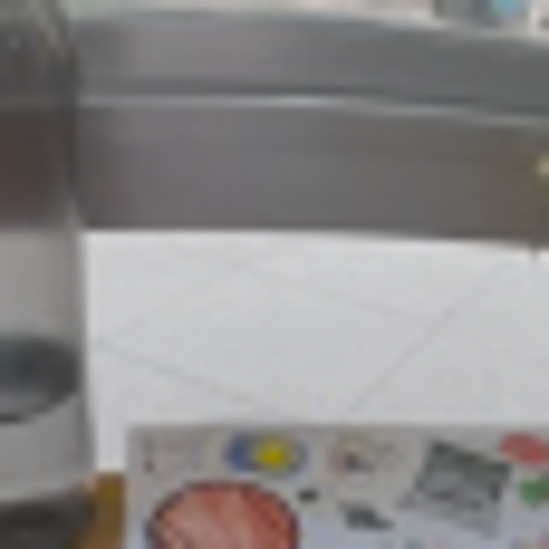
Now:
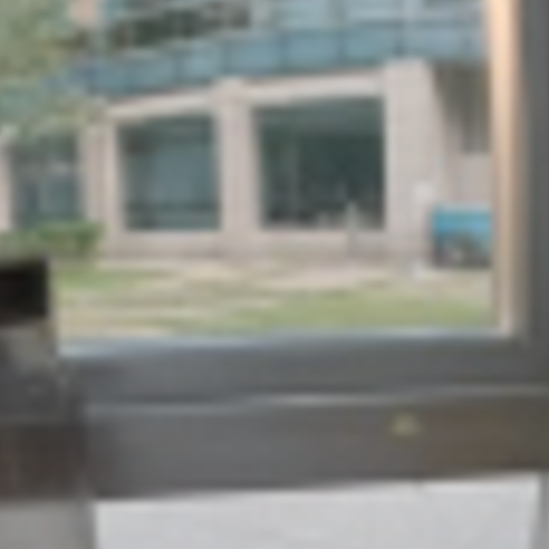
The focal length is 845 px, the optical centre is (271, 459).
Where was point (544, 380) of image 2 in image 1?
out of view
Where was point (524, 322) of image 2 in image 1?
out of view
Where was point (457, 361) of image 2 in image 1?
out of view
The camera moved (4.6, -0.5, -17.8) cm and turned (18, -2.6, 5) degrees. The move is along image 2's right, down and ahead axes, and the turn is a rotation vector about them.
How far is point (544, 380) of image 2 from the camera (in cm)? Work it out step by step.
In image 1: out of view, so can't triangulate
Estimated depth ≈ 56.2 cm
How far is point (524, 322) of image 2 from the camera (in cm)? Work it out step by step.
In image 1: out of view, so can't triangulate
Estimated depth ≈ 55.4 cm
